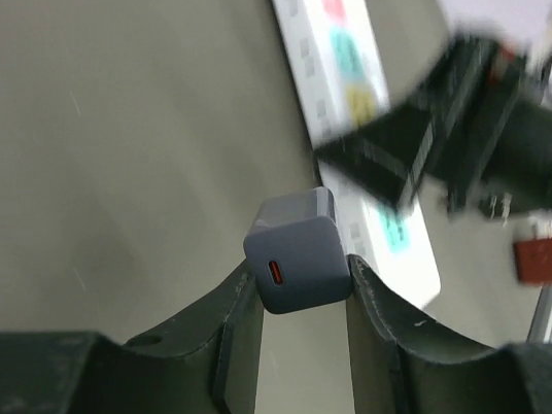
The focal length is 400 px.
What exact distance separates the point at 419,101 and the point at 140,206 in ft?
0.50

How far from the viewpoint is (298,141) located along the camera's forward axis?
0.924ft

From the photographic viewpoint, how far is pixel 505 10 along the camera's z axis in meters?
0.49

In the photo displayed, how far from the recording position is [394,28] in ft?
1.33

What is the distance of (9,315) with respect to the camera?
161mm

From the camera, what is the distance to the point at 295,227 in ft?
0.39

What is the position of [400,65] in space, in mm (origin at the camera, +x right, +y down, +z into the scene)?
(124, -142, 396)

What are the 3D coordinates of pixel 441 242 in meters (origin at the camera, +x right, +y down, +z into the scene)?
(0.161, 0.035, 0.382)

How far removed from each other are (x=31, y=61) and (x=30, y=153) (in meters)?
0.04

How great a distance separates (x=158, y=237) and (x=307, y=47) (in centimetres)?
16.3

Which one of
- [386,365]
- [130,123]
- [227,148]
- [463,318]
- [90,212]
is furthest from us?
[463,318]

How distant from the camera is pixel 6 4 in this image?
0.602 ft

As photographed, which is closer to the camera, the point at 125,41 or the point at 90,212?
the point at 90,212

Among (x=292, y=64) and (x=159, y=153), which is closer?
(x=159, y=153)

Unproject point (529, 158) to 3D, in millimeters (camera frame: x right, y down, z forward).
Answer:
(133, -26, 201)

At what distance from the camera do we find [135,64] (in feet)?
0.71

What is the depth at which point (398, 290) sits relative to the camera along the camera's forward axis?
0.883 ft

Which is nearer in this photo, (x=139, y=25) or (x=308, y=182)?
(x=139, y=25)

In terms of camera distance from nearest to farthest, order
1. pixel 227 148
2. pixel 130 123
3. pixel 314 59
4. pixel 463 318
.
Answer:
pixel 130 123 < pixel 227 148 < pixel 314 59 < pixel 463 318

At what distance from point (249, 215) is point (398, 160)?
0.09 meters

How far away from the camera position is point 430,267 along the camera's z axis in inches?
11.95

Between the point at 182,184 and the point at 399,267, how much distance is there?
157 mm

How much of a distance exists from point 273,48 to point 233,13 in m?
0.04
